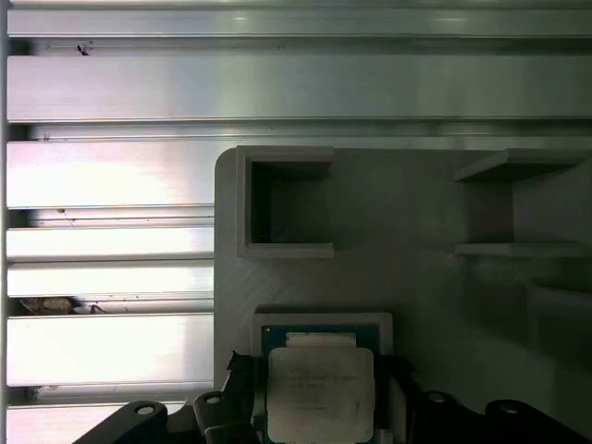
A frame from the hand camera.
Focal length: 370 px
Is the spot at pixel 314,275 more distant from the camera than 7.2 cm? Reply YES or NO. YES
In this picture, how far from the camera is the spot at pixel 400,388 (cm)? About 12.5 cm
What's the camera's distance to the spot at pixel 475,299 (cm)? About 16.4 cm
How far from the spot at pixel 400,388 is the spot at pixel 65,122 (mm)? About 182 mm
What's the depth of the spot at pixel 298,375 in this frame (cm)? About 14.7 cm
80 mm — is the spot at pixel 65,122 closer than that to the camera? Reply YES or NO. NO
